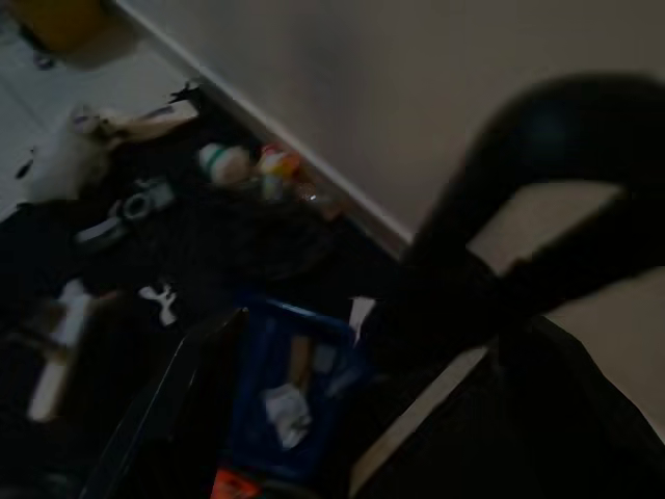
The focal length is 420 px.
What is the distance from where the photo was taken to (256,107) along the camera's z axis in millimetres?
839

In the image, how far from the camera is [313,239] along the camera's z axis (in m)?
0.779

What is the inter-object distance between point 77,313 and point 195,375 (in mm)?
713

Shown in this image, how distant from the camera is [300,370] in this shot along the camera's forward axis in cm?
69.6

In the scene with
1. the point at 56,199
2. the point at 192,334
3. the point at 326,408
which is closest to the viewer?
the point at 192,334

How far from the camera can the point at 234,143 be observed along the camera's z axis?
0.910 metres

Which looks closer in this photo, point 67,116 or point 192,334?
point 192,334

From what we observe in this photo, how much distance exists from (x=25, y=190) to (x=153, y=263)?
0.279 metres

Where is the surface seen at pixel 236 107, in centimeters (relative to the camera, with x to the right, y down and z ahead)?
(-19.6, -29.0, 89.1)

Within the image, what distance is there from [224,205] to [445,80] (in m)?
0.532

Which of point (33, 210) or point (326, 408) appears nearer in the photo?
point (326, 408)

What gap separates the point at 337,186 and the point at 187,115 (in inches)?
15.56

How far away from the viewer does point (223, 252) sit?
80.4 centimetres

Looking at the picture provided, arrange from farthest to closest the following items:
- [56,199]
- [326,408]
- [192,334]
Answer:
[56,199] → [326,408] → [192,334]

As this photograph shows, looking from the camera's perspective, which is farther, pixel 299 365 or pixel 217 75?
pixel 217 75

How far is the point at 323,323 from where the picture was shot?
680mm

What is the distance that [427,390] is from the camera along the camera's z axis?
2.248 feet

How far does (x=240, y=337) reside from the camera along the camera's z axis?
104 mm

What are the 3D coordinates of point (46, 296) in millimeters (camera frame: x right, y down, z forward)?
(-540, 100, 805)

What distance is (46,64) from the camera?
3.569ft

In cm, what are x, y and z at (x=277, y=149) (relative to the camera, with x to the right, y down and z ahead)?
(-10.2, -19.2, 84.8)

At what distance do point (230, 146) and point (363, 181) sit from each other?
0.354 m

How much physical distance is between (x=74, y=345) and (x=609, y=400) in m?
0.745
